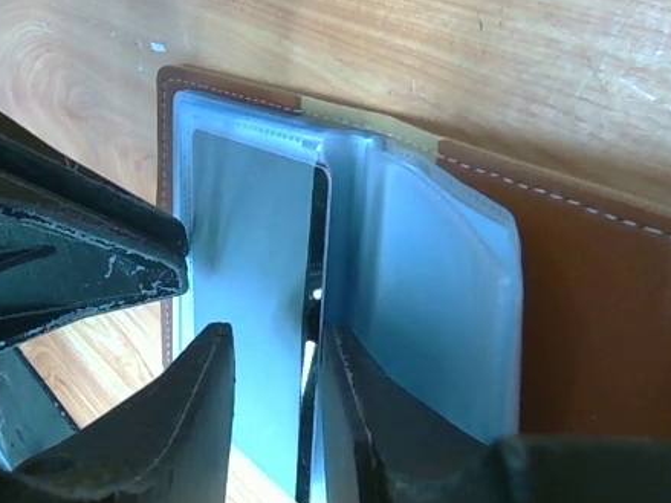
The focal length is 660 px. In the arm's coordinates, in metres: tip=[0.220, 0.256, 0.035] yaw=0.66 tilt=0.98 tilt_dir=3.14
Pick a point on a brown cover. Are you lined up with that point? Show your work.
Brown cover: at (656, 294)
Where the gripper would land, going straight down: (289, 323)
Gap right in the picture ≈ 0.074 m
Gap up in the picture ≈ 0.026 m
Picture right, in the arm's axes = (cos(yaw), sin(yaw)) = (cos(0.66), sin(0.66)) = (0.790, 0.613)
Picture up, in the arm's axes = (-sin(yaw), cos(yaw)) = (-0.613, 0.790)
Move = gap right × picture right + gap up × picture up = 0.074 × (0.790, 0.613) + 0.026 × (-0.613, 0.790) = (0.043, 0.066) m
New position = tip + move = (0.220, 0.256) + (0.043, 0.066) = (0.263, 0.322) m
Length of the move = √(0.043² + 0.066²) = 0.079 m
Lined up (within 0.02 m)? 0.079 ≥ 0.02, so no
